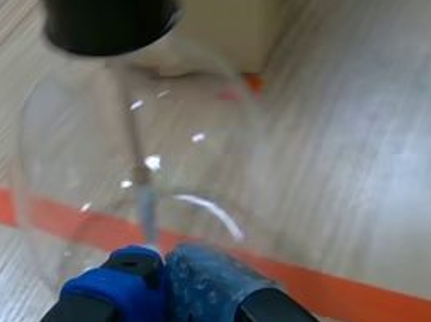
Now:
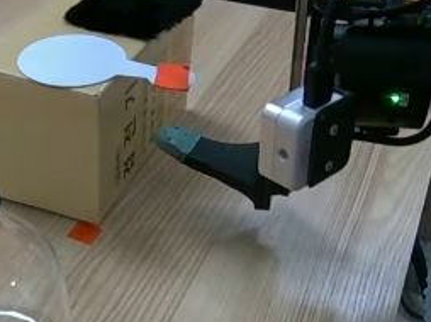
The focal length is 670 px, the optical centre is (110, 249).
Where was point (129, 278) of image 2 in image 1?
[318, 137]
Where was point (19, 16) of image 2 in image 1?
out of view
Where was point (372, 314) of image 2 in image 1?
out of view
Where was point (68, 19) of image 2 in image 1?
out of view
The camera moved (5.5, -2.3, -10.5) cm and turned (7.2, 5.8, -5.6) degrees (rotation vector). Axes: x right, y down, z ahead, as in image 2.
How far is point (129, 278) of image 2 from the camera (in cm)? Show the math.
Match in image 1: (318, 137)
Lens distortion: small
Corrected for the turn = (318, 137) rotated by (-7.2, -5.8, 5.6) degrees = (249, 241)
Shift in x = 249 - 129 = 120 px
Pixels from centre = 249 - 110 = 139 px
Depth = (focal length * move right - pixels from centre * move ahead) / shift = (670 * 5.5 - 139 * (-10.5)) / 120 = (3685 - (-1459.5)) / 120 = 5144.5 / 120 = 42.9 cm
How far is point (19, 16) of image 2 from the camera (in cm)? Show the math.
Match in image 1: out of view, so can't triangulate
Estimated depth: about 72.5 cm
